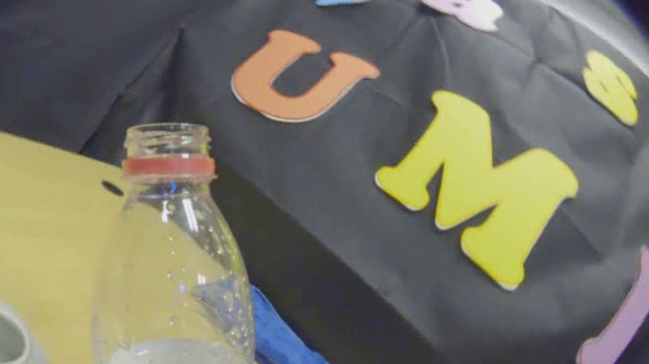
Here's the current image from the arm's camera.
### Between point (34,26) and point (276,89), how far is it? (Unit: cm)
67.0

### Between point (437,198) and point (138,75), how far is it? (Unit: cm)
99.1

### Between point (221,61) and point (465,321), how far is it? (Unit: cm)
96.2

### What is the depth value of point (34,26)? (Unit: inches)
24.1

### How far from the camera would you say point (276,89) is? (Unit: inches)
34.9

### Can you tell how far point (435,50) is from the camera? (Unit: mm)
855

